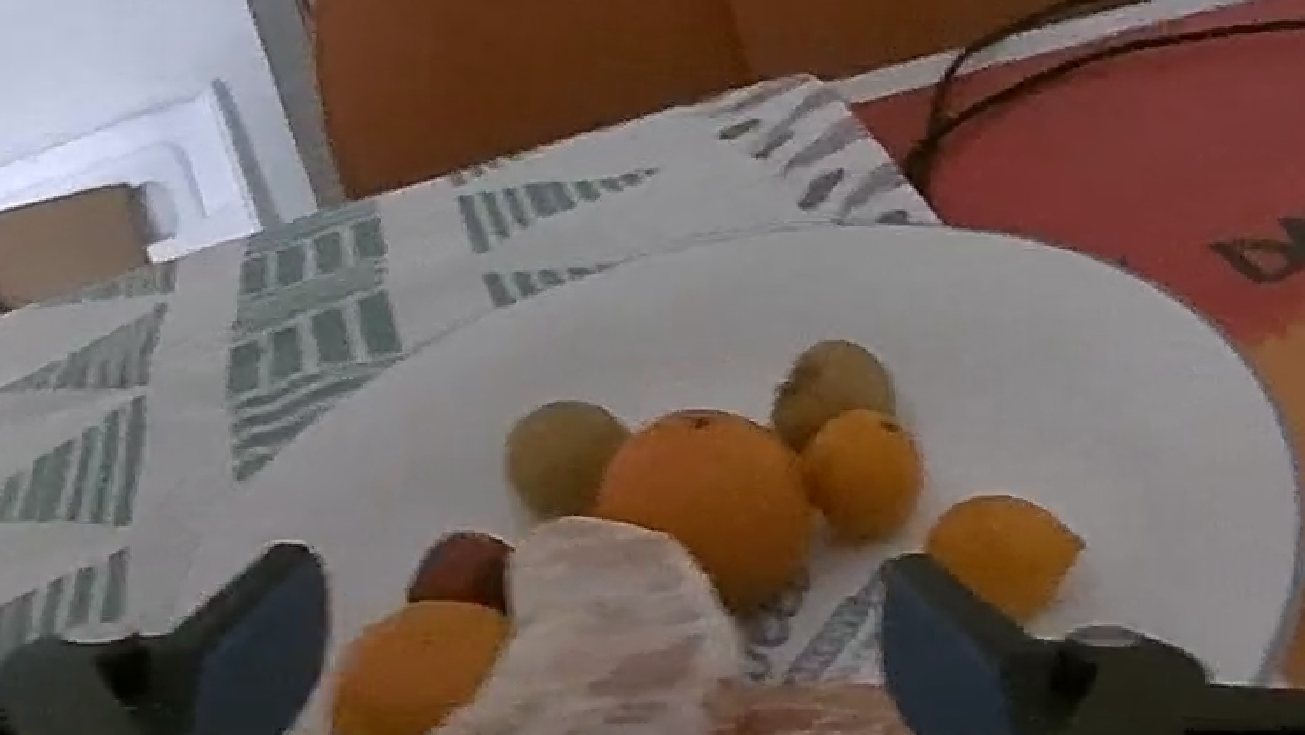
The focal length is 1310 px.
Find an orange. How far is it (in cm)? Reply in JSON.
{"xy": [711, 481], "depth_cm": 23.8}
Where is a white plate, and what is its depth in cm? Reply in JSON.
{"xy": [1051, 378], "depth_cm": 25.3}
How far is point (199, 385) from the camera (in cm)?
40.2
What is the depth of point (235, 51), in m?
1.68
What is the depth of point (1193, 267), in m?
0.33
